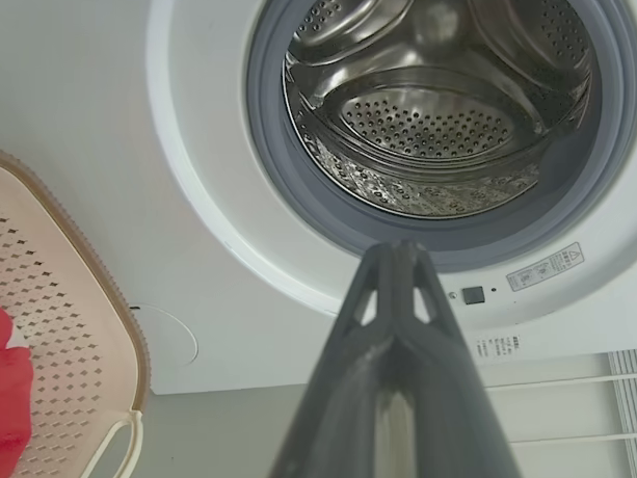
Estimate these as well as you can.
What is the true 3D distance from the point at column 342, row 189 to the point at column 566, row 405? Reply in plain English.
The vector from the point at column 342, row 189 to the point at column 566, row 405 has a length of 1686mm.
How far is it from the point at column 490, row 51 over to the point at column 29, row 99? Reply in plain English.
The straight-line distance between the point at column 490, row 51 and the point at column 29, row 99 is 599mm.
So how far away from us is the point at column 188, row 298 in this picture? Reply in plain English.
Looking through the camera, the point at column 188, row 298 is about 622mm away.
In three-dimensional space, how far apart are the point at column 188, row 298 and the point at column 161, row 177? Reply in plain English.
Going straight from the point at column 188, row 298 to the point at column 161, row 177 covers 161mm.
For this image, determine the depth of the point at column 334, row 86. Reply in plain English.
The estimated depth of the point at column 334, row 86 from the camera is 846mm.
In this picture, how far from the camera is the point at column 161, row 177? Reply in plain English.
In camera coordinates, the point at column 161, row 177 has a depth of 527mm.
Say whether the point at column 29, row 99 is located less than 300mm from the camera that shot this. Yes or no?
no
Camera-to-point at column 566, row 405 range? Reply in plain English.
From where the picture was taken, the point at column 566, row 405 is about 1805mm away.
